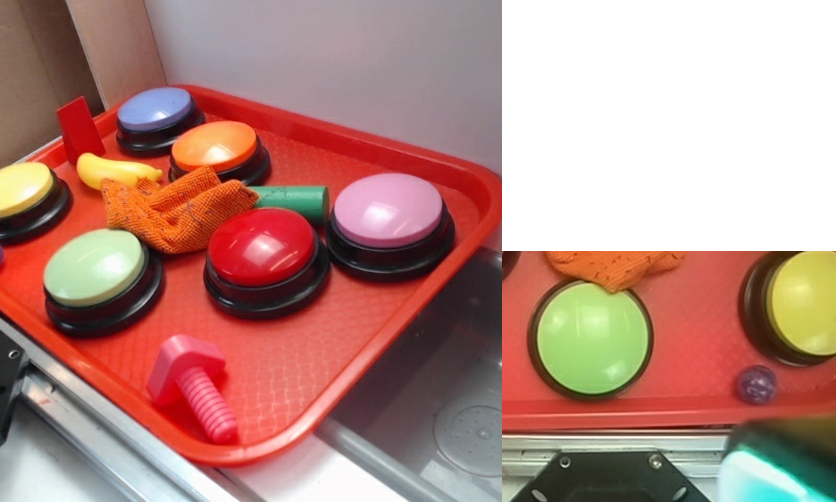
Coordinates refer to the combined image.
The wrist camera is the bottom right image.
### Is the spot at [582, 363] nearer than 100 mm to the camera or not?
no

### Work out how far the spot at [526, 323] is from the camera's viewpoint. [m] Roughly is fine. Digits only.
0.28

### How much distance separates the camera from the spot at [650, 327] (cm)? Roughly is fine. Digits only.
27

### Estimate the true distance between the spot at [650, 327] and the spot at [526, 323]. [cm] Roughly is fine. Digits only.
9

